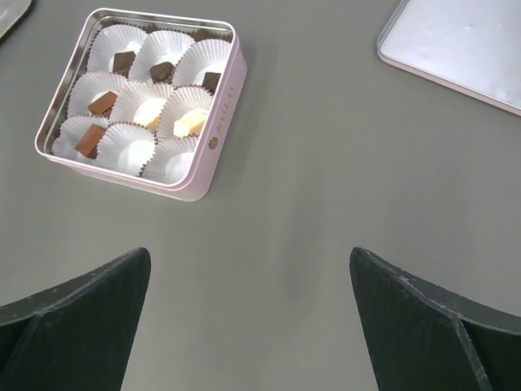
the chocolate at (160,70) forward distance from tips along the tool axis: 28.6cm
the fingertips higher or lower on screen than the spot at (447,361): higher
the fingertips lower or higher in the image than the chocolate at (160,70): lower
